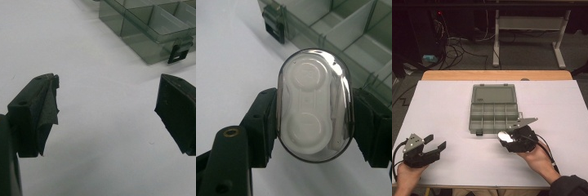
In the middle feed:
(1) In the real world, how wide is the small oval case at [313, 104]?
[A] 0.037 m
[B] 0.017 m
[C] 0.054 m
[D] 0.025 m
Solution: [A]
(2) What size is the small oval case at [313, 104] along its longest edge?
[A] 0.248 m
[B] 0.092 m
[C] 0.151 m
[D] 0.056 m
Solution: [D]
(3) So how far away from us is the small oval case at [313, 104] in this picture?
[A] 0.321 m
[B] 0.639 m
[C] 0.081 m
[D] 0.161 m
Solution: [C]
